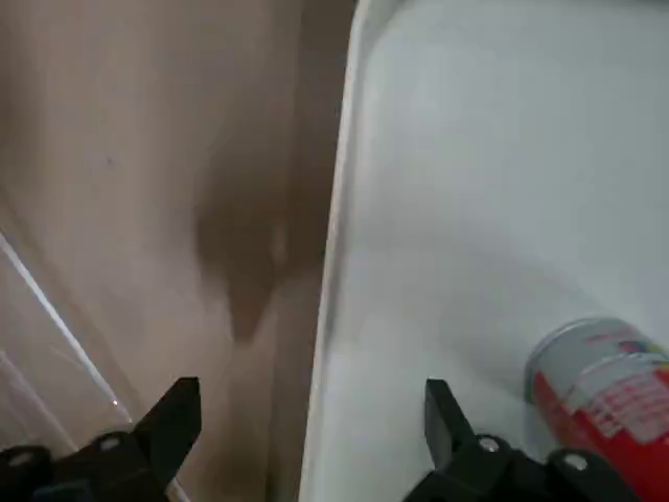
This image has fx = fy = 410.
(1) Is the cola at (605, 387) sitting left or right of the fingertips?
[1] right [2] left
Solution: [1] right
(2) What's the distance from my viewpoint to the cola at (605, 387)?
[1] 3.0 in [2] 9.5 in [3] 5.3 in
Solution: [3] 5.3 in
